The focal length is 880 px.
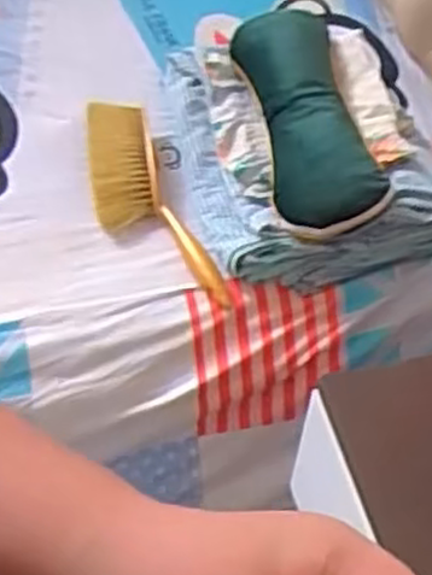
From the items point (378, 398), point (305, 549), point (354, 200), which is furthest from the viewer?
point (354, 200)

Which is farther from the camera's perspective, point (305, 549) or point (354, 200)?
point (354, 200)

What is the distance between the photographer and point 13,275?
1.13 meters

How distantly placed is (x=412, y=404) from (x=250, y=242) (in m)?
0.39

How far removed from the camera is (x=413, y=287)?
1.13m

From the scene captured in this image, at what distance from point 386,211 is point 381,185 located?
0.107 feet

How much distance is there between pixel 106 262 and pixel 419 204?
1.328ft

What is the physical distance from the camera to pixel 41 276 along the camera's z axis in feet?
3.71

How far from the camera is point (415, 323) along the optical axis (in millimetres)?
1093

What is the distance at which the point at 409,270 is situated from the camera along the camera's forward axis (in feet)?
3.78

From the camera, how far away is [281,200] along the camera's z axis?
1.12 m

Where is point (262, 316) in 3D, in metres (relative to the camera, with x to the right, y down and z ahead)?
(0.058, 0.037, 1.094)

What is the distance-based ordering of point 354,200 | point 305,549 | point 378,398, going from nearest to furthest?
point 305,549 < point 378,398 < point 354,200

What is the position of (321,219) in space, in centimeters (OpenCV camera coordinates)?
(12.8, -7.9, 107.5)

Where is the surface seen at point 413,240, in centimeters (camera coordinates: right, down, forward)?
(25.2, -5.8, 112.8)

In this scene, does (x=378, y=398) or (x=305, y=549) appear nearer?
(x=305, y=549)

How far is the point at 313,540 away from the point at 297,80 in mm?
1044

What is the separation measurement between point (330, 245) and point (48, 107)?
1.682 feet

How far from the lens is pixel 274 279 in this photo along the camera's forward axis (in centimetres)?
110.3

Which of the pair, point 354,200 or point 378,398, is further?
point 354,200

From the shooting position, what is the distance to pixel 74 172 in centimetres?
124.6

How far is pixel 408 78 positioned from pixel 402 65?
0.03 m

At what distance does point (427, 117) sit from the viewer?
1.31 meters
